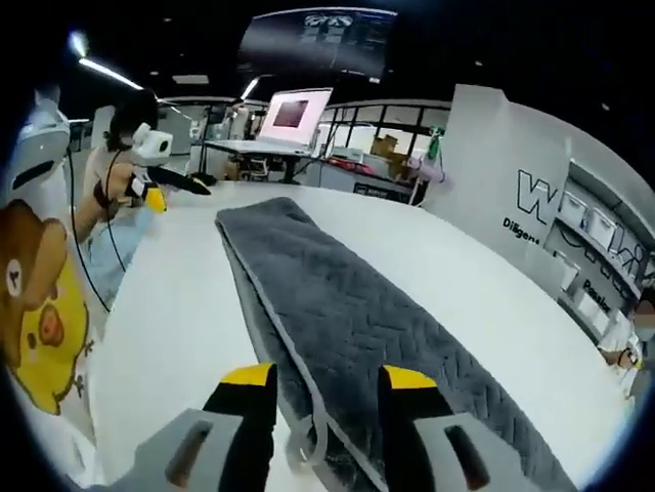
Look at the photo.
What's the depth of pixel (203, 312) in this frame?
20 cm.

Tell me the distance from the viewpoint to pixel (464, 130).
186 cm.

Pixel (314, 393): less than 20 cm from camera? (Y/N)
Y.

